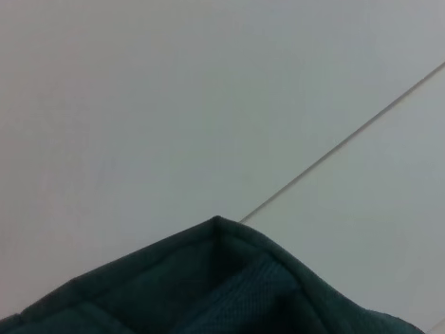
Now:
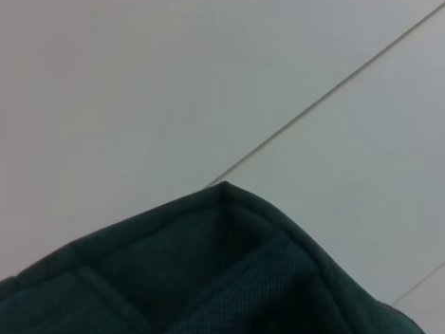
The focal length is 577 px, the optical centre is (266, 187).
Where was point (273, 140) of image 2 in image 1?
[301, 178]
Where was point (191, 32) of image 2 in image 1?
[208, 73]
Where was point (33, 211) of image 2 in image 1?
[39, 266]
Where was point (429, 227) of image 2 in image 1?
out of view
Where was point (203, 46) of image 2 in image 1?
[222, 86]
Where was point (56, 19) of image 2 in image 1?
[55, 69]
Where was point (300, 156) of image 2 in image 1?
[330, 192]
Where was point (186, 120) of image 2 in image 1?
[204, 165]
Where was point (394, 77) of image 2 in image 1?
[436, 104]
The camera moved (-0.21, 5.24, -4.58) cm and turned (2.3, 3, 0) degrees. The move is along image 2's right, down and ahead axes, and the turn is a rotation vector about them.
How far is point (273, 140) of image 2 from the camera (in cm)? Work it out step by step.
Match in image 1: (301, 178)
Lens distortion: small
Corrected for the turn = (301, 178) rotated by (-2.3, -3, 0) degrees = (271, 201)
Shift in y = 201 - 140 = 61 px
Pixels from centre = 201 - 187 = 14 px
Depth = (focal length · move down - pixels from centre · move ahead) / shift = (577 · 5.24 - 14 · (-4.58)) / 61 = (3023.48 - (-64.12)) / 61 = 3087.6 / 61 = 50.6 cm
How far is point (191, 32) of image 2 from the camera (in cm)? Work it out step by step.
Match in image 1: (208, 73)
Lens distortion: small
Corrected for the turn = (208, 73) rotated by (-2.3, -3, 0) degrees = (178, 96)
Shift in y = 96 - 32 = 64 px
Pixels from centre = 96 - 187 = -91 px
Depth = (focal length · move down - pixels from centre · move ahead) / shift = (577 · 5.24 - (-91) · (-4.58)) / 64 = (3023.48 - 416.78) / 64 = 2606.7 / 64 = 40.7 cm
